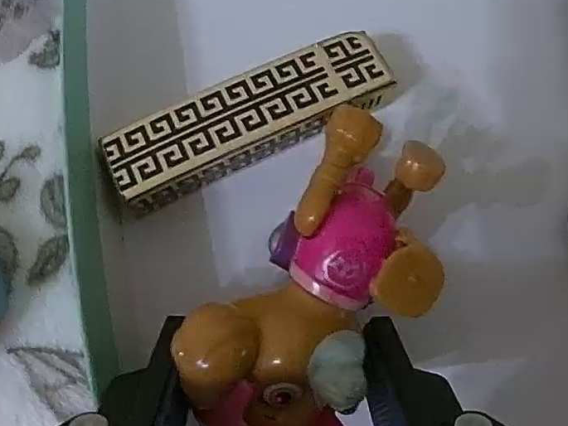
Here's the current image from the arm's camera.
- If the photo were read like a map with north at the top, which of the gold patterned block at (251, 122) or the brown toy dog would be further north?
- the gold patterned block
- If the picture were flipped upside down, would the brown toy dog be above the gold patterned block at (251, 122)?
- yes
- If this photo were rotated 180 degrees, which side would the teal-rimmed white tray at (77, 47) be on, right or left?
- right
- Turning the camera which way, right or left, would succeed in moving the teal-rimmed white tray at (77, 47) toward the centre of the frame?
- left
